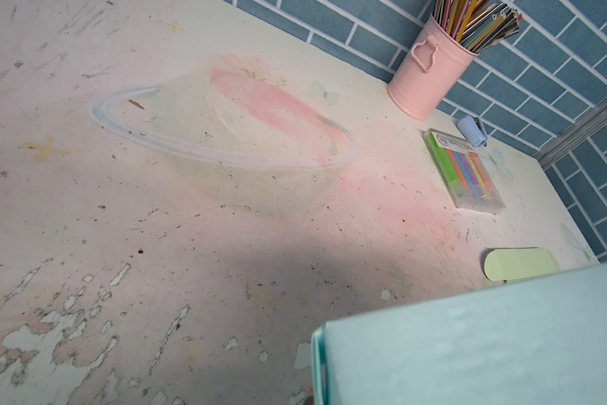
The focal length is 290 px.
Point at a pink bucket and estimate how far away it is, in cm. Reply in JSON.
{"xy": [437, 60], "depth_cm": 44.4}
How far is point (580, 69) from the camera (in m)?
0.586
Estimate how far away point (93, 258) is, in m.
0.188
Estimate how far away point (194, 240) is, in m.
0.224
